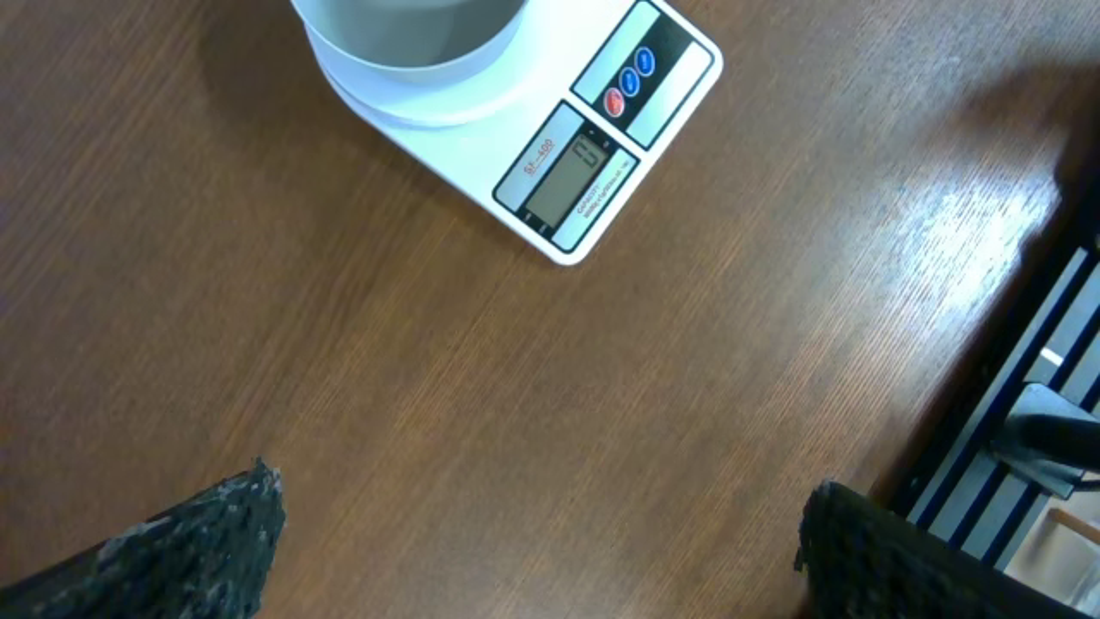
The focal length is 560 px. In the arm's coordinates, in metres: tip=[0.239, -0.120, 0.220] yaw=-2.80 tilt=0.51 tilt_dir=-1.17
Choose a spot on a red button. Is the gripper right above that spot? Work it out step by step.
Red button: pixel (612, 97)
Where the gripper would land: (563, 388)
Gap right in the image ~ 0.027 m
Gap up in the image ~ 0.163 m
Image right, in the arm's axes = (cos(yaw), sin(yaw)) = (cos(-2.80), sin(-2.80)) = (-0.942, -0.335)
Image up, in the arm's axes = (-sin(yaw), cos(yaw)) = (0.335, -0.942)
Move = gap right * image right + gap up * image up = 0.027 * (-0.942, -0.335) + 0.163 * (0.335, -0.942) = (0.029, -0.163) m
Target = tip + move = (0.239, -0.120) + (0.029, -0.163) = (0.268, -0.283) m
Distance to move = sqrt(0.029**2 + (-0.163)**2) = 0.166 m
Lined up (within 0.02 m)? 0.166 >= 0.02, so no
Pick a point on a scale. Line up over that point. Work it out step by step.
Scale: pixel (543, 134)
Where the gripper would land: (563, 388)
Gap right in the image ~ -0.010 m
Gap up in the image ~ 0.141 m
Image right, in the arm's axes = (cos(yaw), sin(yaw)) = (cos(-2.80), sin(-2.80)) = (-0.942, -0.335)
Image up, in the arm's axes = (-sin(yaw), cos(yaw)) = (0.335, -0.942)
Move = gap right * image right + gap up * image up = -0.010 * (-0.942, -0.335) + 0.141 * (0.335, -0.942) = (0.057, -0.129) m
Target = tip + move = (0.239, -0.120) + (0.057, -0.129) = (0.296, -0.249) m
Distance to move = sqrt(0.057**2 + (-0.129)**2) = 0.141 m
Lined up before the move (within 0.02 m)? 0.141 >= 0.02, so no
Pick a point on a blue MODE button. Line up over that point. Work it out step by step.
Blue MODE button: pixel (643, 57)
Where the gripper would land: (563, 388)
Gap right in the image ~ 0.045 m
Gap up in the image ~ 0.186 m
Image right, in the arm's axes = (cos(yaw), sin(yaw)) = (cos(-2.80), sin(-2.80)) = (-0.942, -0.335)
Image up, in the arm's axes = (-sin(yaw), cos(yaw)) = (0.335, -0.942)
Move = gap right * image right + gap up * image up = 0.045 * (-0.942, -0.335) + 0.186 * (0.335, -0.942) = (0.020, -0.190) m
Target = tip + move = (0.239, -0.120) + (0.020, -0.190) = (0.259, -0.310) m
Distance to move = sqrt(0.020**2 + (-0.190)**2) = 0.191 m
Lined up before the move (within 0.02 m)? 0.191 >= 0.02, so no
